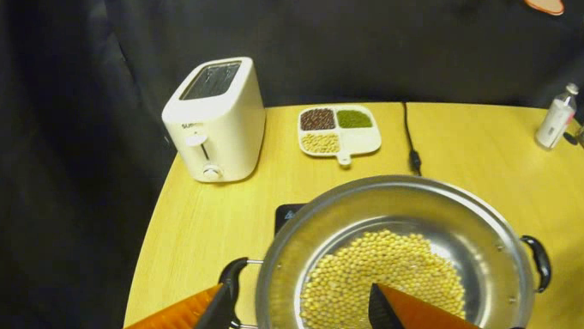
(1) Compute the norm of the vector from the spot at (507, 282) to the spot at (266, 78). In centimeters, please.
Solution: Going straight from the spot at (507, 282) to the spot at (266, 78) covers 56.8 cm.
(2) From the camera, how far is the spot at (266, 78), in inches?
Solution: In camera coordinates, the spot at (266, 78) has a depth of 21.7 in.
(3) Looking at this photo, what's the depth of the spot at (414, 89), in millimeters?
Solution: The camera sees the spot at (414, 89) at a depth of 540 mm.
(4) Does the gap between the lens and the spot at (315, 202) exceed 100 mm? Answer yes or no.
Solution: Yes.
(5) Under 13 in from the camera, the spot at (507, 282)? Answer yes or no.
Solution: Yes.
